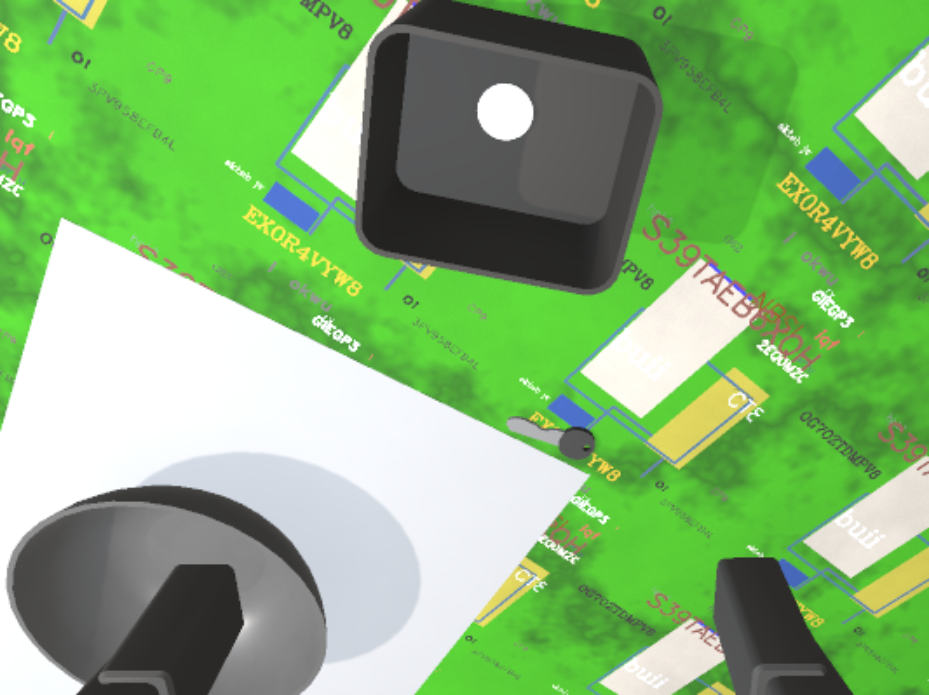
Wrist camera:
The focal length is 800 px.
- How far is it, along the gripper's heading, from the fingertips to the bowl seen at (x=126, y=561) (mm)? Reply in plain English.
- Roughly 284 mm ahead of the tips.
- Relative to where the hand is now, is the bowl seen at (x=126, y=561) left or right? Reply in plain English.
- Left, as far as I can tell.
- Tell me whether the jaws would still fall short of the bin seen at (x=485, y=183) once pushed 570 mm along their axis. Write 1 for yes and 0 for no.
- 0
